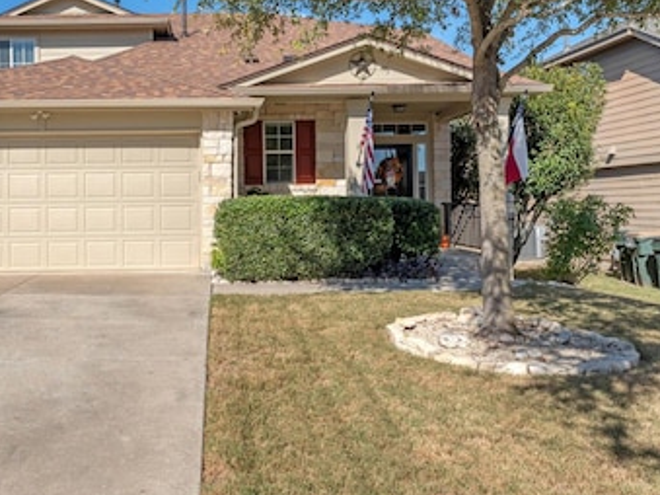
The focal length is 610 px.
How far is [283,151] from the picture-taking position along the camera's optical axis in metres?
12.5

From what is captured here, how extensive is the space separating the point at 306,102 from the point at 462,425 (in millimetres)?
9135

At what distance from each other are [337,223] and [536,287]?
302cm

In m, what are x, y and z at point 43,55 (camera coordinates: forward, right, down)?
(15.73, -7.99, -5.38)

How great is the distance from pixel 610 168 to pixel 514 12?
39.7 feet

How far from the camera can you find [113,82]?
33.9 ft

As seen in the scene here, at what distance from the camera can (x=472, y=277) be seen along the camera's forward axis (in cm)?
1011

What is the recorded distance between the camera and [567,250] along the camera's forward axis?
447 inches

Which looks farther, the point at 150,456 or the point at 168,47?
the point at 168,47

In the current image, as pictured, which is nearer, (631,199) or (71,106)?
(71,106)

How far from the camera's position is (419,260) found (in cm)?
1012

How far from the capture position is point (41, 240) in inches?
373

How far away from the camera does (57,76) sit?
10.6m

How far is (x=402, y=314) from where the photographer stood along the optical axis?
7.16 meters

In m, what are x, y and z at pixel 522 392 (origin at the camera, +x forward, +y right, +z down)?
(4.89, 1.36, 1.05)

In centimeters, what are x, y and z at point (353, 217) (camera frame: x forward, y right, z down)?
(929, 30, -46)

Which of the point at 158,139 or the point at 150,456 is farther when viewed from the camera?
the point at 158,139

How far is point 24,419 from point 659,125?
15.1 metres

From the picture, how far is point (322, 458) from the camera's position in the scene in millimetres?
3593

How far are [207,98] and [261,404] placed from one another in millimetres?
6482

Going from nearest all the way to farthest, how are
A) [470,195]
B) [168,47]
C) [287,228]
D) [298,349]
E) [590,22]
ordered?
[298,349], [590,22], [287,228], [168,47], [470,195]

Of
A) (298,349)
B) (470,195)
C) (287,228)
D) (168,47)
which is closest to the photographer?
(298,349)

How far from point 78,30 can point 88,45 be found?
1.62ft
